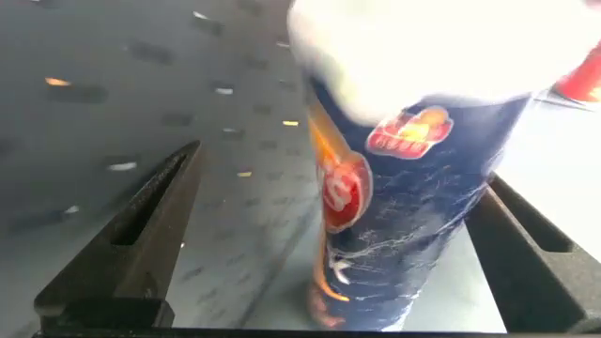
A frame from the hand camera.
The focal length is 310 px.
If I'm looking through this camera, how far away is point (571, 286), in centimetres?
6.9 cm
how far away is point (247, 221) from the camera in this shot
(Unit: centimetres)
18.1 cm
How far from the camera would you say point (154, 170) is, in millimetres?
111 mm
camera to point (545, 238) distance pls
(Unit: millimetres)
84 mm
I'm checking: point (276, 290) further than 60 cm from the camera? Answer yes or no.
No
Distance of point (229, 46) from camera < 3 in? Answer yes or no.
No
